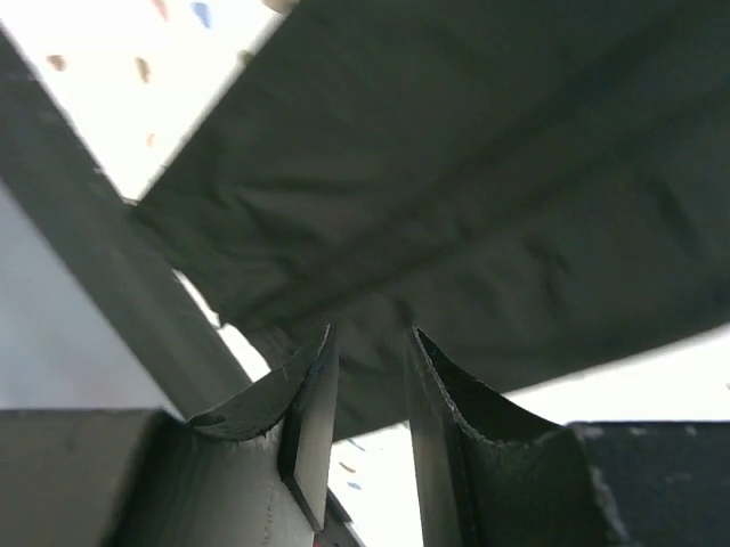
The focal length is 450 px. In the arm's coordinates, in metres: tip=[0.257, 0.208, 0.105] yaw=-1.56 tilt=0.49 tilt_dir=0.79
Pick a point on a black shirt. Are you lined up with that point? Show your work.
Black shirt: pixel (479, 194)
Where the gripper would land: (438, 224)
Gap right in the image ≈ 0.019 m
Gap up in the image ≈ 0.019 m
Image right, in the arm's axes = (cos(yaw), sin(yaw)) = (cos(-1.56), sin(-1.56)) = (0.011, -1.000)
Image up, in the arm's axes = (-sin(yaw), cos(yaw)) = (1.000, 0.011)
Move = gap right * image right + gap up * image up = 0.019 * (0.011, -1.000) + 0.019 * (1.000, 0.011) = (0.019, -0.019) m
Target = tip + move = (0.257, 0.208) + (0.019, -0.019) = (0.276, 0.189) m
Length of the move = sqrt(0.019^2 + (-0.019)^2) = 0.027 m
Lined up (within 0.02 m)? 0.027 >= 0.02, so no
